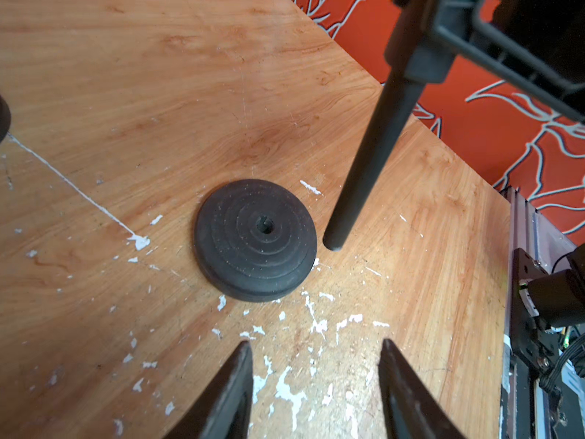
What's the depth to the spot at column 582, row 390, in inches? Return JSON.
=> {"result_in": 11.5}
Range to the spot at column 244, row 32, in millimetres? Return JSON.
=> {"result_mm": 416}
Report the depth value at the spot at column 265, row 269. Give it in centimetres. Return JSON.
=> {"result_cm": 20.6}
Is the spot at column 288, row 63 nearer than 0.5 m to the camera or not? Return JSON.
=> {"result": true}
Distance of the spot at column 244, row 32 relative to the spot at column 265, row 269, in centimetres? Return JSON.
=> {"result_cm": 39.8}
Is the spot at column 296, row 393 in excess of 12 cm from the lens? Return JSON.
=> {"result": true}
